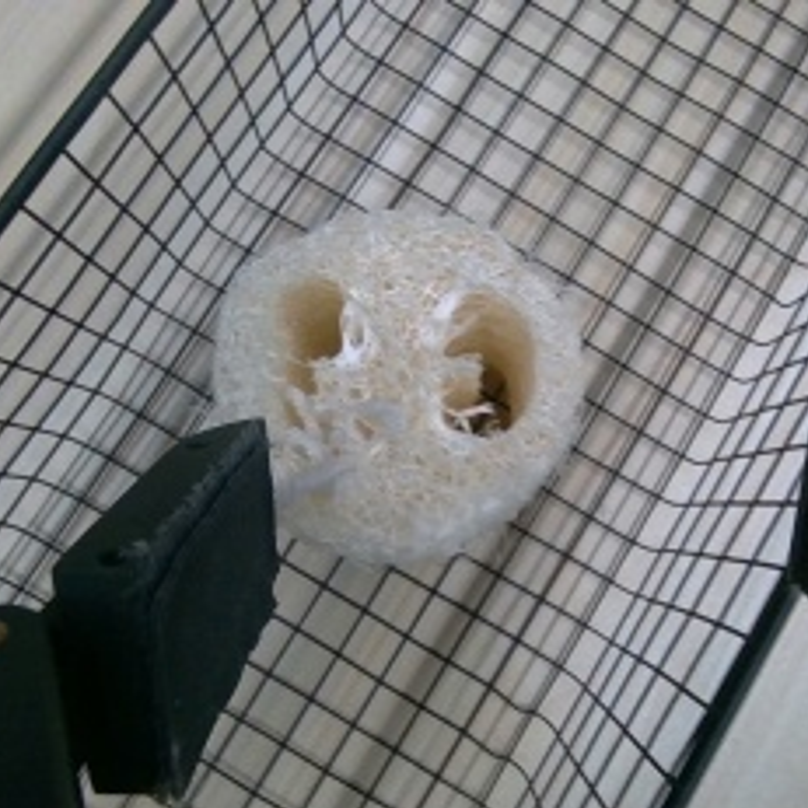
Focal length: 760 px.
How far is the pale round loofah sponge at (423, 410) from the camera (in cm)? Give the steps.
Real size ≈ 5.8 cm
Edge pixels: (305, 238), (501, 523)
Size in the image = √((501 − 305)² + (523 − 238)²) = 346 px
Depth = focal length × real size / size in the image = 760 × 5.8 / 346 = 12.7 cm
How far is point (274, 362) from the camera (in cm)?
11.9
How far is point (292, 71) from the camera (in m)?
0.210
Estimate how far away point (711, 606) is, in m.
0.204
